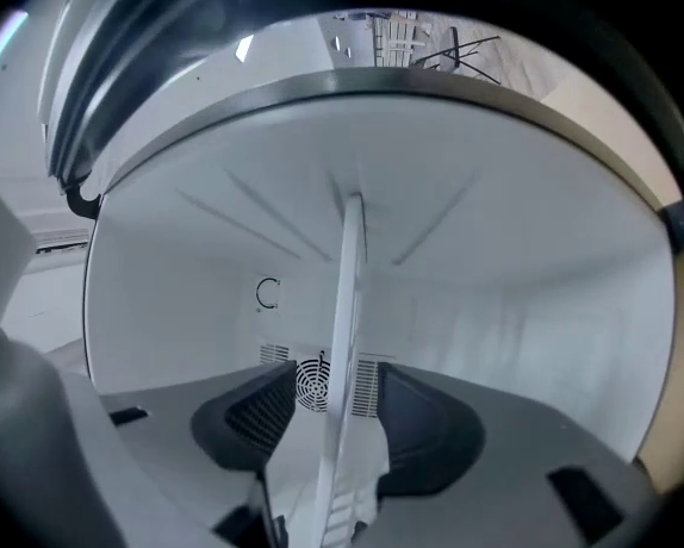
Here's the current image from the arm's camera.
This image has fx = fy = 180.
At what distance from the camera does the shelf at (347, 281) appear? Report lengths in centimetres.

roughly 8.5 centimetres

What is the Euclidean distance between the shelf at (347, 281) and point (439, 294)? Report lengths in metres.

roughly 0.203 metres

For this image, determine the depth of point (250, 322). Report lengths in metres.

roughly 0.264 metres

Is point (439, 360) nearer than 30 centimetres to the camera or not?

yes

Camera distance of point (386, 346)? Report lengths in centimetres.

roughly 23.9 centimetres

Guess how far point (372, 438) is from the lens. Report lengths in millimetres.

roughly 222 millimetres

